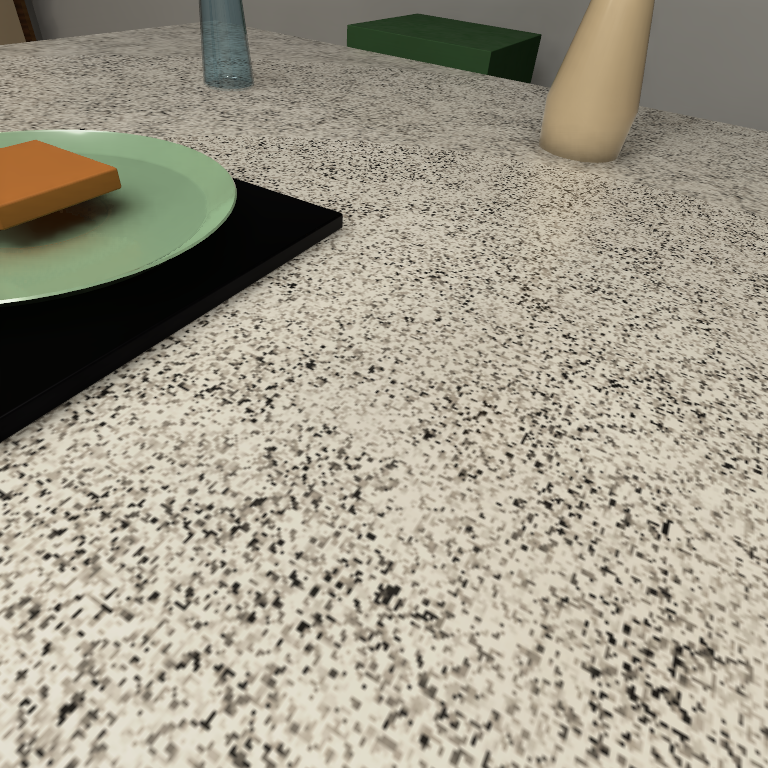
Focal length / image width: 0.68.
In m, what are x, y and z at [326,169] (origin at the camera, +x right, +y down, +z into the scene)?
(-0.067, -0.249, 0.616)

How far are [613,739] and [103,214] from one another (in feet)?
1.591

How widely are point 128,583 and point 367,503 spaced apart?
11.3 cm

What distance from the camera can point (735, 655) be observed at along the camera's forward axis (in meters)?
0.227

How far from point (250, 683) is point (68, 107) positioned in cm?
79.7

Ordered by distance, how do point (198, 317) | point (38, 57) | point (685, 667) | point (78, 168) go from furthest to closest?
point (38, 57)
point (78, 168)
point (198, 317)
point (685, 667)

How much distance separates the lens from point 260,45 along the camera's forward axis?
1123 mm

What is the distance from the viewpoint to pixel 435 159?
0.670 meters

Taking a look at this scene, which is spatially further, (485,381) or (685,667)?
(485,381)

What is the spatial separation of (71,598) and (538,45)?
1582 mm

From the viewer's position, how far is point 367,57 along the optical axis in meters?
1.115

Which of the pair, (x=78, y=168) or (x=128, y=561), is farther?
(x=78, y=168)

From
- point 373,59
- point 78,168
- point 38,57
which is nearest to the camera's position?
point 78,168

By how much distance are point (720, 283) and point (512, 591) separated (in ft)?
1.277

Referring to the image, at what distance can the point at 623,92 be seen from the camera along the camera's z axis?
25.79 inches

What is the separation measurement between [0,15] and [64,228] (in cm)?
248.1

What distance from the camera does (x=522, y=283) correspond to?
0.452m

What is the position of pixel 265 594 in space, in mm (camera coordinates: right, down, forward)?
(-52, 92, 231)

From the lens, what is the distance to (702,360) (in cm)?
38.8

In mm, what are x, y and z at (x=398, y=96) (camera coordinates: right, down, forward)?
(24, -483, 892)

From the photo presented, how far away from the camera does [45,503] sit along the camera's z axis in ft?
0.842

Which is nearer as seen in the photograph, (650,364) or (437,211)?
(650,364)

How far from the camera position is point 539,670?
0.216 meters
